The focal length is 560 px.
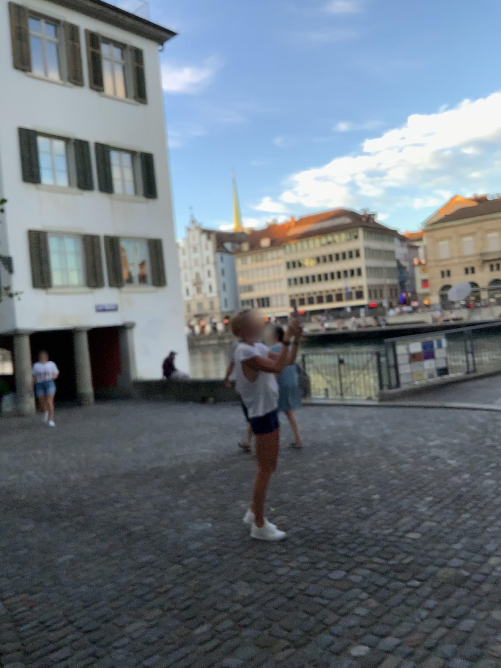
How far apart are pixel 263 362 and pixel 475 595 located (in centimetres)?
182

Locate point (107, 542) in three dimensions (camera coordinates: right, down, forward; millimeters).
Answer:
(-1063, 1613, 4207)

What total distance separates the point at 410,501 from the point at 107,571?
2.38 m

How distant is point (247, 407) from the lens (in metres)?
3.97

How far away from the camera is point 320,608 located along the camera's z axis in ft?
9.66

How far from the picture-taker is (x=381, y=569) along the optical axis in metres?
3.34

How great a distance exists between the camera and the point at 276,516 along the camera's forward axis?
14.1 feet

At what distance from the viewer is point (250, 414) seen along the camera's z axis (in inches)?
156

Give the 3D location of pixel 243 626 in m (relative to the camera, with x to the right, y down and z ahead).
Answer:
(-0.03, 1.51, 2.84)

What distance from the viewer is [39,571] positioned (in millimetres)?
3840

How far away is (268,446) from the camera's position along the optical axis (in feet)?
12.9

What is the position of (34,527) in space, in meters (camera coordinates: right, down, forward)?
(-1.83, 1.70, 4.78)

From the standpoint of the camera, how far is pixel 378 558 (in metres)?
3.48

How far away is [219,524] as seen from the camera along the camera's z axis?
4.30m
